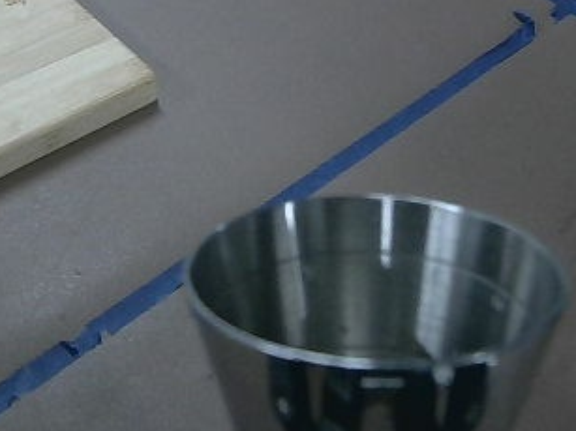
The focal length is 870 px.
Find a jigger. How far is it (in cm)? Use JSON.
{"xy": [376, 328], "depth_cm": 14.2}
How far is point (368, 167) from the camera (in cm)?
40.6
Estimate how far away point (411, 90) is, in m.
0.450
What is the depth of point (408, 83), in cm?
45.3
